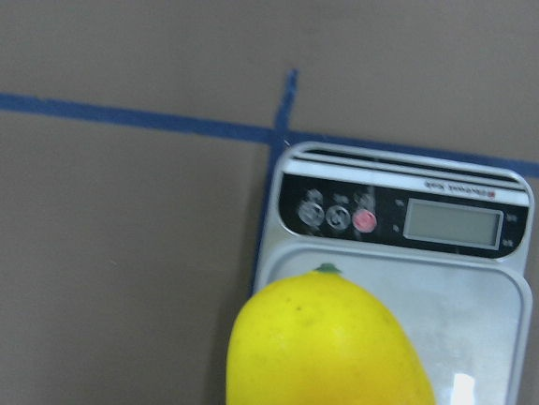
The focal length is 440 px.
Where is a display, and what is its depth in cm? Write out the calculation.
Pixel: (453, 223)
Opposite edges: (405, 218), (499, 230)
Size in pixels = √((499 - 405)² + (230 - 218)²) = 95 px
True size ≈ 5.4 cm
Distance = focal length · true size / size in pixels = 440 · 5.4 / 95 = 25.0 cm
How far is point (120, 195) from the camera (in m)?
0.242
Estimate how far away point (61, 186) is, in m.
0.239
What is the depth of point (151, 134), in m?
0.241
